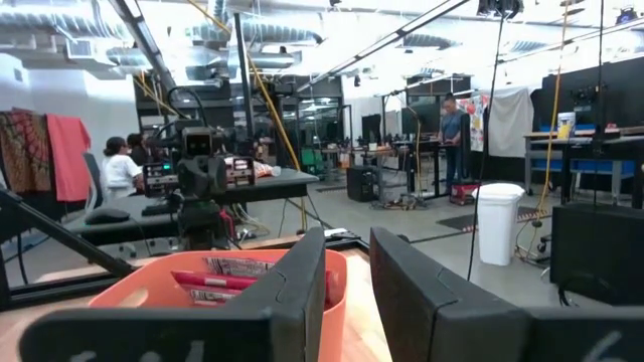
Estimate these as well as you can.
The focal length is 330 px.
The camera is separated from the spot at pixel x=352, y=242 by 0.81 meters.
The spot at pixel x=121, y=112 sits 4.71 meters from the camera.
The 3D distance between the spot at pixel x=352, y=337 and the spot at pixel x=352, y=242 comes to 0.36 meters.
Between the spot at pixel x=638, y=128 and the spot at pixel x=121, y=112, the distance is 5.65 meters.
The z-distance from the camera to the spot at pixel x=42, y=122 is 3.49 meters.
